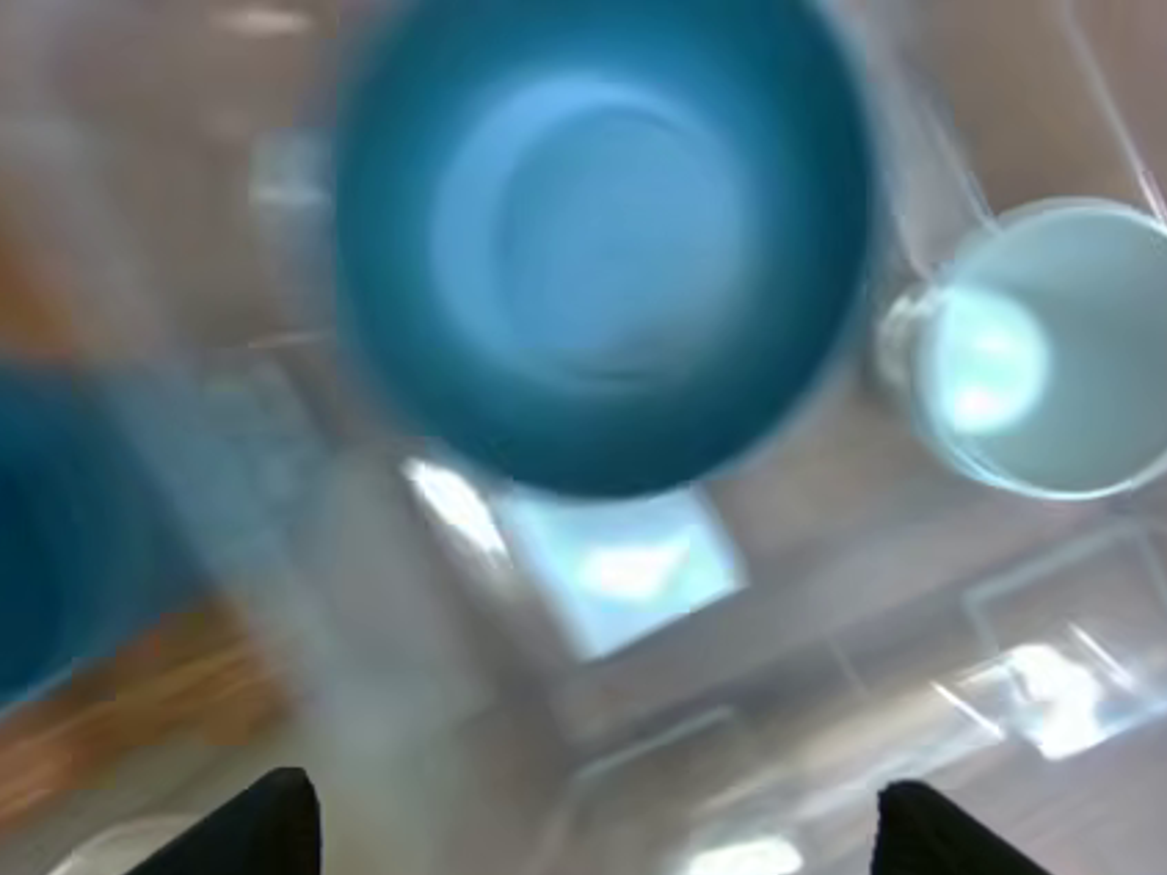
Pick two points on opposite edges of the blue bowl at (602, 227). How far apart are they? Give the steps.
Real size ≈ 16.0 cm
Opposite edges: (335, 247), (870, 247)
Size in the image = 870 - 335 = 535 px
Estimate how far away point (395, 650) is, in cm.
37.9
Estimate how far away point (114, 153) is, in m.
0.360
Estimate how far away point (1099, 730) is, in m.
0.356
